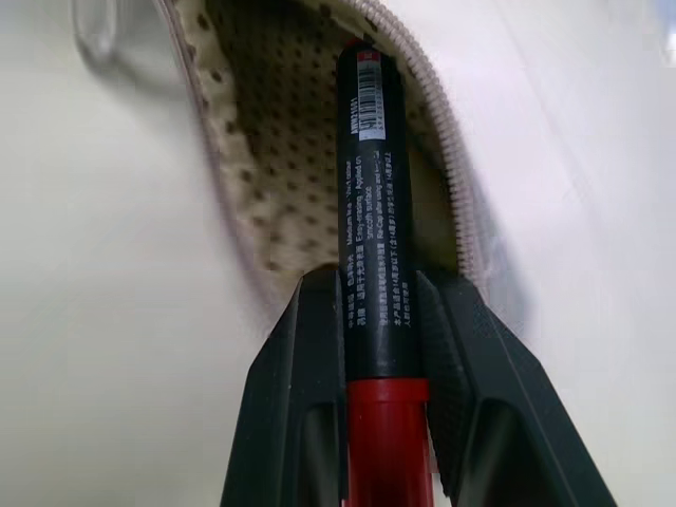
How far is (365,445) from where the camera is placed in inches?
2.97

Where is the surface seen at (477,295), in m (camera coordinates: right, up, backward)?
(0.027, -0.008, -0.076)

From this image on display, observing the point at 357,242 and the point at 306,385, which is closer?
the point at 306,385

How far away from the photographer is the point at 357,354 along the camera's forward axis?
0.08 m

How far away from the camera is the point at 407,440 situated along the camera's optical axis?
75 millimetres

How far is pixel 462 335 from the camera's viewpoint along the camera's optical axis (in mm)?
66

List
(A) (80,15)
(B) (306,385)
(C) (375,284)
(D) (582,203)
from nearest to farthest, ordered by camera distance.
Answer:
(B) (306,385), (C) (375,284), (A) (80,15), (D) (582,203)

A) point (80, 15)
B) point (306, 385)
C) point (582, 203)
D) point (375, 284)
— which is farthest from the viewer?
point (582, 203)

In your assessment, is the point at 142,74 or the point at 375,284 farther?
the point at 142,74

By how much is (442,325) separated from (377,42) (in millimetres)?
75

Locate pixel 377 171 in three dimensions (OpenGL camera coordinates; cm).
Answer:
(1.0, 1.9, -9.5)

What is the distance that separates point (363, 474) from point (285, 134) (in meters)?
0.12

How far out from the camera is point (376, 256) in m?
0.09

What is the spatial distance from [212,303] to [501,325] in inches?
3.57

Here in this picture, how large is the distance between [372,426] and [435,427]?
0.01 meters

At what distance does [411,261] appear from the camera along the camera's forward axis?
0.09m

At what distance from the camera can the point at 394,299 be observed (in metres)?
0.08

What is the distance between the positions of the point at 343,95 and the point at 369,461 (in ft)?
0.27

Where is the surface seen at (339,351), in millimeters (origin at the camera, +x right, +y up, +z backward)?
(1, -16, -67)

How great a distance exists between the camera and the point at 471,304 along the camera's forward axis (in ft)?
0.24

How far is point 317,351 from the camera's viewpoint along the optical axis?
0.217ft
